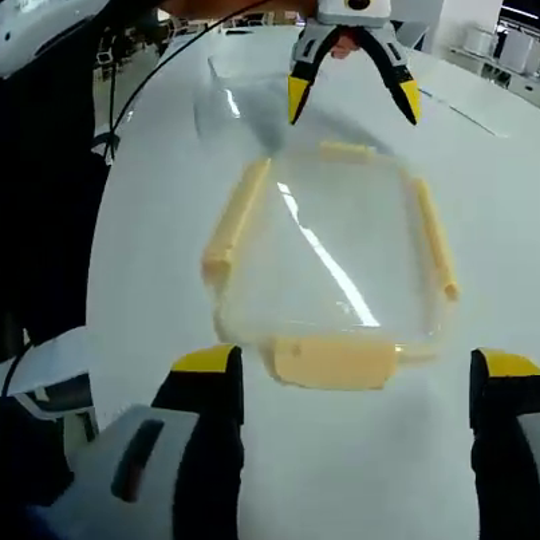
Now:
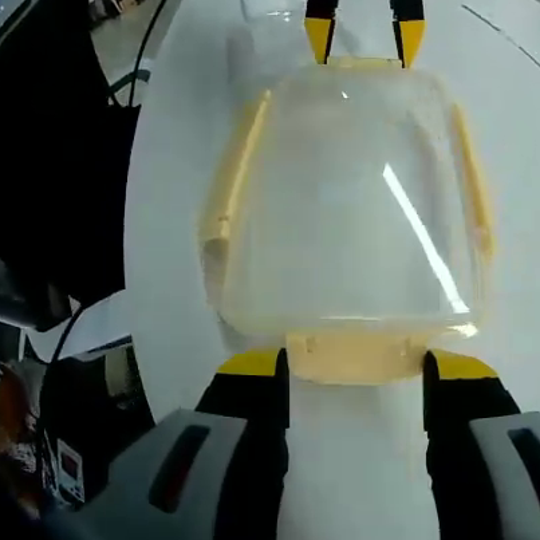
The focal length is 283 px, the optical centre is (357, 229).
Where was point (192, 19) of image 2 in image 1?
[161, 87]
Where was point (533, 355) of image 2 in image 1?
[511, 339]
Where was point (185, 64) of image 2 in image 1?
[156, 121]
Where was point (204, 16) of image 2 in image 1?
[172, 86]
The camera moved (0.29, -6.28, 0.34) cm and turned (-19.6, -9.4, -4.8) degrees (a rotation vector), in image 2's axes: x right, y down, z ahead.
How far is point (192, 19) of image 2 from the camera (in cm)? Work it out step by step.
In image 1: (161, 87)
Lens distortion: too large to triangulate
Estimated depth: about 35.4 cm
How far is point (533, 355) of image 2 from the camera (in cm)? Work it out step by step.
In image 1: (511, 339)
Lens distortion: too large to triangulate
Estimated depth: about 16.3 cm
